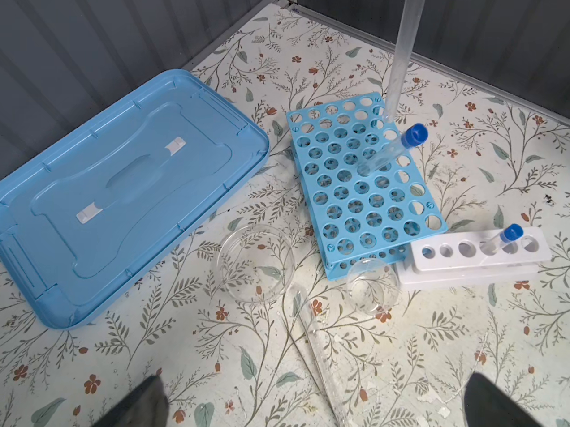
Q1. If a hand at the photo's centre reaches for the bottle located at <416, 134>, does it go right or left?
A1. right

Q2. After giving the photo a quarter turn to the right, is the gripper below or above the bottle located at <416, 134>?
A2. above

